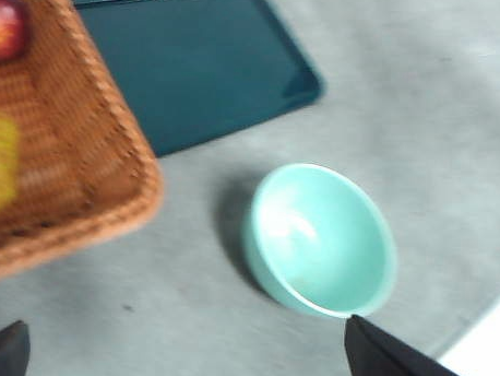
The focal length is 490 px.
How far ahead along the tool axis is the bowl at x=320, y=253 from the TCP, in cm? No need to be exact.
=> Around 28 centimetres to go.
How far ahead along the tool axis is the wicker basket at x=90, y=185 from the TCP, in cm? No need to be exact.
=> Around 23 centimetres to go.
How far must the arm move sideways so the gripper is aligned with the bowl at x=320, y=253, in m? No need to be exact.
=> My estimate is 0.11 metres to the right.
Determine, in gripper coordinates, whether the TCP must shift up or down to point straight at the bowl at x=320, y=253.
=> The gripper should go down.
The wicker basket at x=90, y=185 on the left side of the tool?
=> Yes
